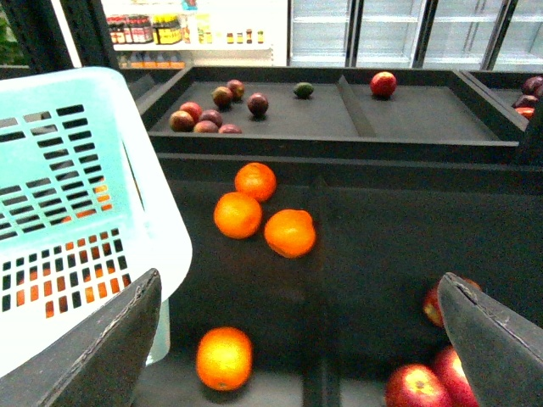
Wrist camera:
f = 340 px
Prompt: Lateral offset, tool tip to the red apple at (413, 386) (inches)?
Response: Right: 6.4 inches

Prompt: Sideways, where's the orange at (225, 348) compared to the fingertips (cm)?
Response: Left: 7.1 centimeters

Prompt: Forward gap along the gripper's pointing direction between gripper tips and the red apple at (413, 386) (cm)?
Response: Roughly 16.6 centimeters

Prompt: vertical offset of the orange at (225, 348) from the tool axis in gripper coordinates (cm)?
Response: Down: 31.8 centimeters

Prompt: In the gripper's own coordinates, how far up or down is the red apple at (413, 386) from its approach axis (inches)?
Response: Down: 12.6 inches

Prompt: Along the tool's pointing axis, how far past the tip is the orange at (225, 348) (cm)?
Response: Roughly 21.9 centimeters

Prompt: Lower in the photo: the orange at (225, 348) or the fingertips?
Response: The orange at (225, 348)

